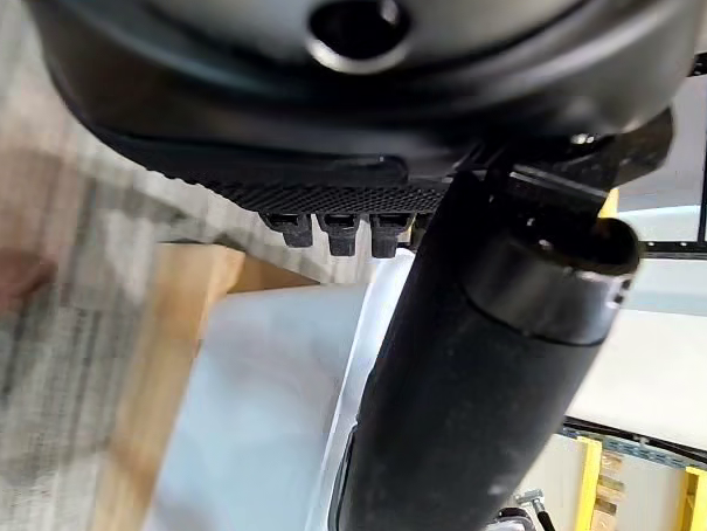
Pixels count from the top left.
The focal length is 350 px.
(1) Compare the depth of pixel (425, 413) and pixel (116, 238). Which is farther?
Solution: pixel (116, 238)
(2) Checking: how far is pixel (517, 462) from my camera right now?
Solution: roughly 69 mm
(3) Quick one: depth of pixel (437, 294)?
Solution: roughly 63 mm
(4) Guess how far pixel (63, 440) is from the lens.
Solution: roughly 507 mm
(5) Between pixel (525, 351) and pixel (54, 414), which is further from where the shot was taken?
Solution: pixel (54, 414)
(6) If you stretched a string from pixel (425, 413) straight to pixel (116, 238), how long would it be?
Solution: roughly 589 mm
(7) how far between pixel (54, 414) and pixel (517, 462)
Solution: roughly 636 mm
